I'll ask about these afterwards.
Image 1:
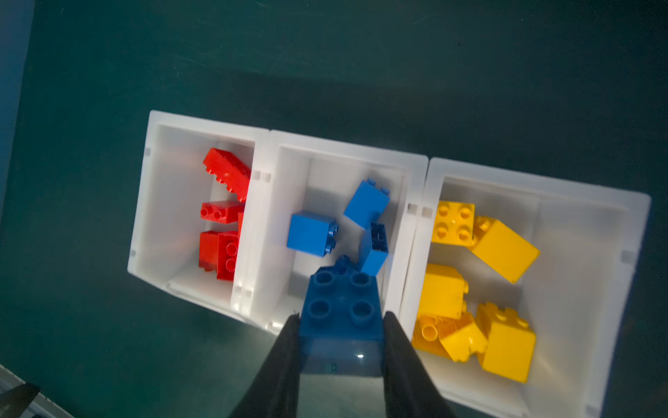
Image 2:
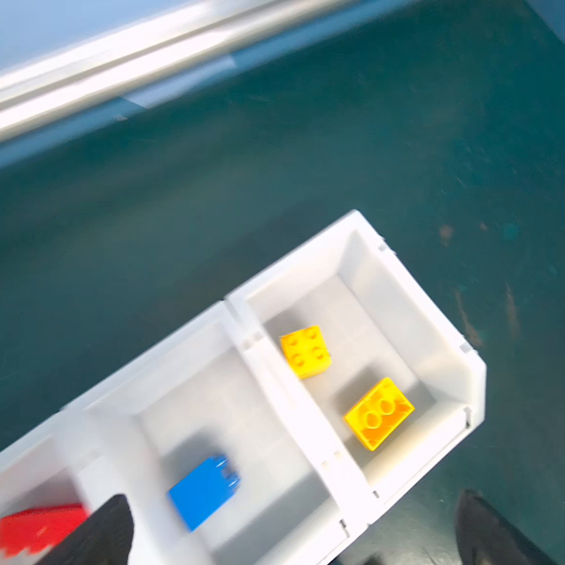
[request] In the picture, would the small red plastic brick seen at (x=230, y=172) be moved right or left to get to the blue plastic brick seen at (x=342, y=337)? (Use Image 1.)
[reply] Right.
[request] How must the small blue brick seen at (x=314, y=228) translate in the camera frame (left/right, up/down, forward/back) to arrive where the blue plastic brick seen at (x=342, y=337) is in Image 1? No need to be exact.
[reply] Right 2 cm; down 2 cm; back 14 cm.
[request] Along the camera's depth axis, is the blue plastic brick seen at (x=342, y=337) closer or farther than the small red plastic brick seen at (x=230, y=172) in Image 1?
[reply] Closer.
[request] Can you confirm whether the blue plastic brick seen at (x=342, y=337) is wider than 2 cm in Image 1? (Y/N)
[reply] Y.
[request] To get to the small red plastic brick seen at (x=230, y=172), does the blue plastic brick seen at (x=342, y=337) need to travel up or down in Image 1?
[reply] Up.
